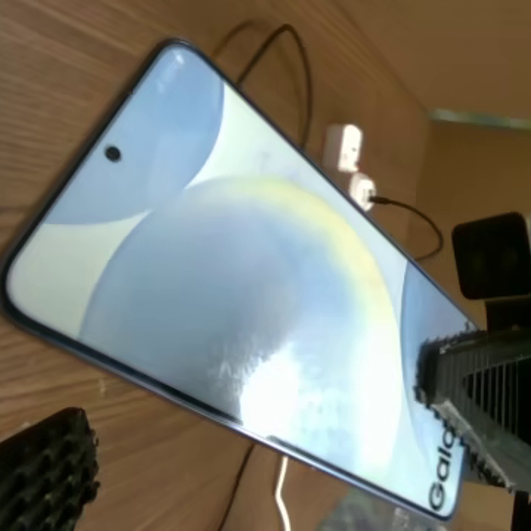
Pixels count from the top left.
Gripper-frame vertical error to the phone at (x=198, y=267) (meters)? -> In the gripper's own frame, the vertical correction needed to align with the phone at (x=198, y=267) is 0.023 m up.
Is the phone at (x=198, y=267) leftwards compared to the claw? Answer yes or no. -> yes
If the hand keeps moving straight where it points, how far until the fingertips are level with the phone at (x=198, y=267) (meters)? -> The axial distance from the jaws to the phone at (x=198, y=267) is 0.028 m.
